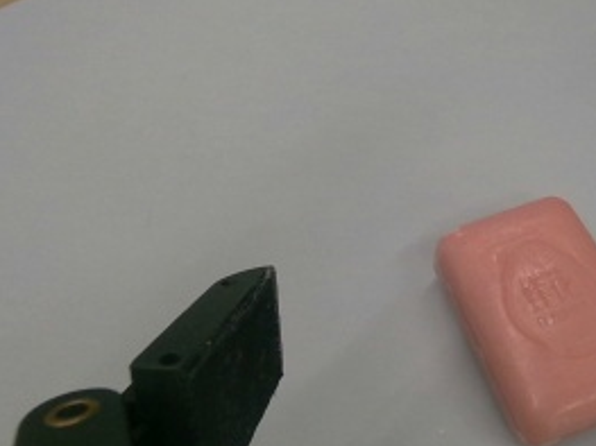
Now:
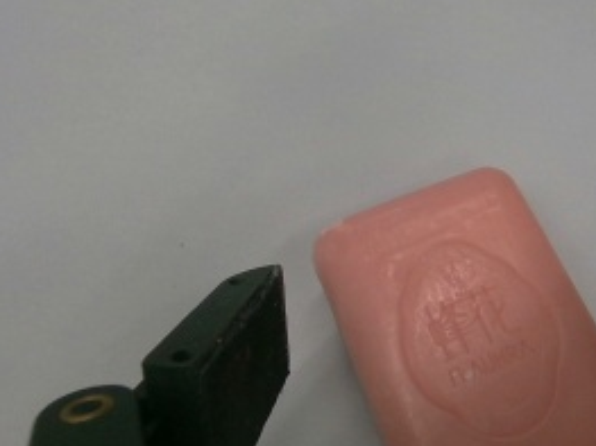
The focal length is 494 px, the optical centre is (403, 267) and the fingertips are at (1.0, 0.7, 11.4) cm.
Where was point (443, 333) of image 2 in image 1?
[531, 296]
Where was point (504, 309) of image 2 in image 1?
[570, 282]
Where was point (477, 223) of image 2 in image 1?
[548, 230]
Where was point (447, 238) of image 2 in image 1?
[530, 239]
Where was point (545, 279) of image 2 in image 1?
[595, 266]
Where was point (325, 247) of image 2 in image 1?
[447, 244]
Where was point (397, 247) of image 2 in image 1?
[498, 244]
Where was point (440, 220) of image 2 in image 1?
[525, 228]
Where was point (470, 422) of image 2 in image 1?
[552, 349]
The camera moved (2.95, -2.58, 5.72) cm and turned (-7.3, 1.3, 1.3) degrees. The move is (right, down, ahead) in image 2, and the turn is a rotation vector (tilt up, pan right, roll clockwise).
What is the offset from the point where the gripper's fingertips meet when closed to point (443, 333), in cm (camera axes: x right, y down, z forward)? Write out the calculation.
Match in image 1: (531, 296)
Lens distortion: small
Corrected for the turn = (531, 296) rotated by (7.3, -1.3, -1.3) degrees = (519, 230)
Shift in y = 230 − 333 = -103 px
Pixels from centre = 230 − 267 = -37 px
Depth = (focal length × move down − pixels from centre × move ahead) ÷ shift = (494 × (-2.58) − (-37) × 5.72) ÷ (-103) = (-1274.52 − (-211.64)) ÷ (-103) = -1062.88 ÷ (-103) = 10.3 cm
Right of the camera = (x − centre x) × depth ÷ focal length = (443 − 403) × 10.3 ÷ 494 = 0.8 cm
Down from the camera = (y − centre y) × depth ÷ focal length = (333 − 267) × 10.3 ÷ 494 = 1.4 cm
From the fingertips = (right, down, depth) − fingertips = (0.8, 1.4, 10.3) − (1.0, 0.7, 11.4) = (-0.2, 0.7, -1.1) cm
Would closing now pinch that exact spot? yes
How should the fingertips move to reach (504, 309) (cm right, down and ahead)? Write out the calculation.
Match in image 1: (570, 282)
Lens distortion: small
Corrected for the turn = (570, 282) rotated by (7.3, -1.3, -1.3) degrees = (558, 215)
Shift in y = 215 − 309 = -94 px
Pixels from centre = 215 − 267 = -52 px
Depth = (focal length × move down − pixels from centre × move ahead) ÷ shift = (494 × (-2.58) − (-52) × 5.72) ÷ (-94) = (-1274.52 − (-297.44)) ÷ (-94) = -977.08 ÷ (-94) = 10.4 cm
Right of the camera = (x − centre x) × depth ÷ focal length = (504 − 403) × 10.4 ÷ 494 = 2.1 cm
Down from the camera = (y − centre y) × depth ÷ focal length = (309 − 267) × 10.4 ÷ 494 = 0.9 cm
From the fingertips = (right, down, depth) − fingertips = (2.1, 0.9, 10.4) − (1.0, 0.7, 11.4) = (1.1, 0.2, -1.0) cm
Would closing now pinch that exact spot? yes
